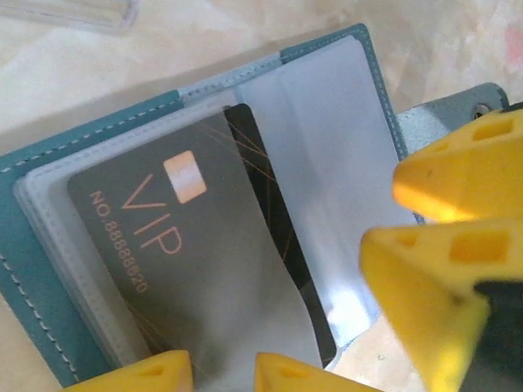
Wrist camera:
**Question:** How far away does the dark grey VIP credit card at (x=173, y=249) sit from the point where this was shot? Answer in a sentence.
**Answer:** Looking through the camera, the dark grey VIP credit card at (x=173, y=249) is about 89 mm away.

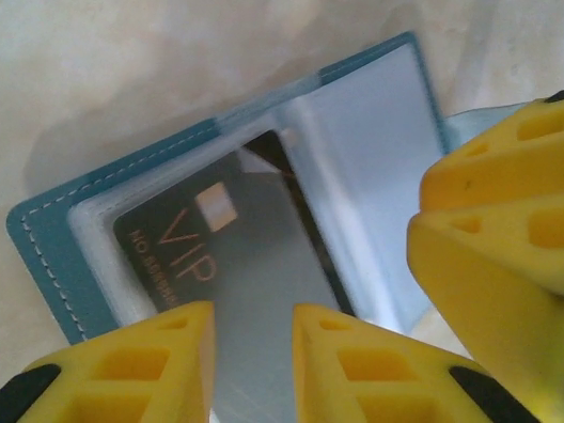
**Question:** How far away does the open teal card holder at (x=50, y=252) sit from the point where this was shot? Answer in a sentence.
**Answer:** Looking through the camera, the open teal card holder at (x=50, y=252) is about 95 mm away.

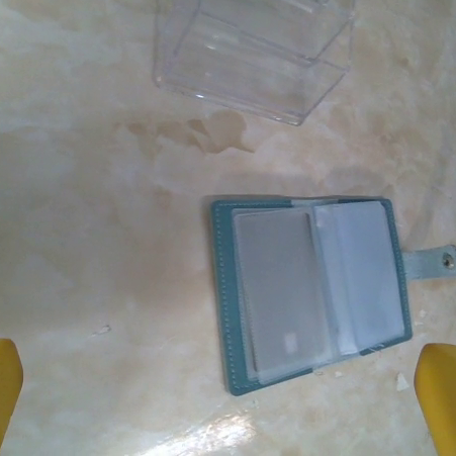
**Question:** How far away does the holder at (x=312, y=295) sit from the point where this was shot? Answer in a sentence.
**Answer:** Looking through the camera, the holder at (x=312, y=295) is about 240 mm away.

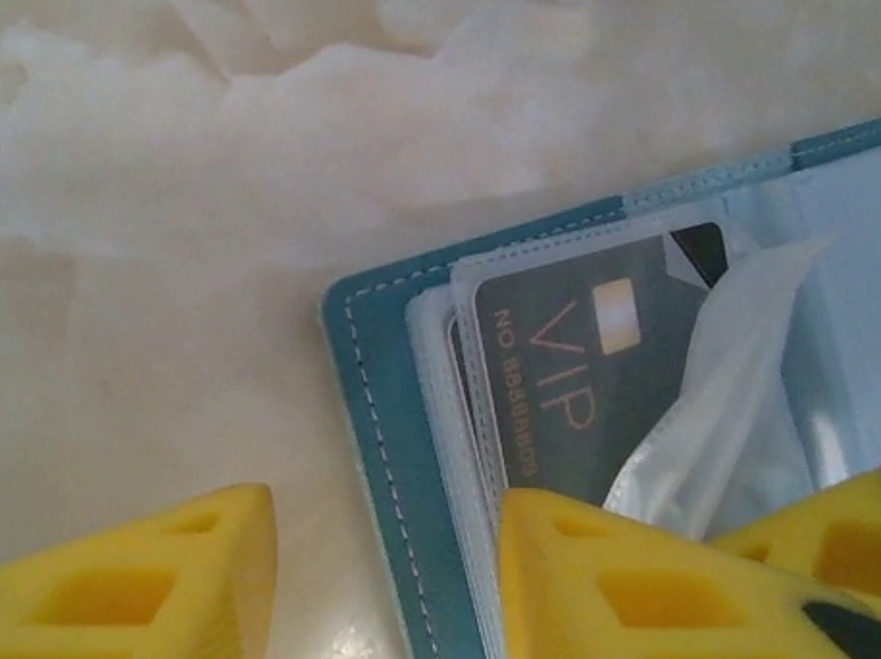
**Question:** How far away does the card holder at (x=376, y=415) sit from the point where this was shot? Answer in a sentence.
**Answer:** Looking through the camera, the card holder at (x=376, y=415) is about 110 mm away.

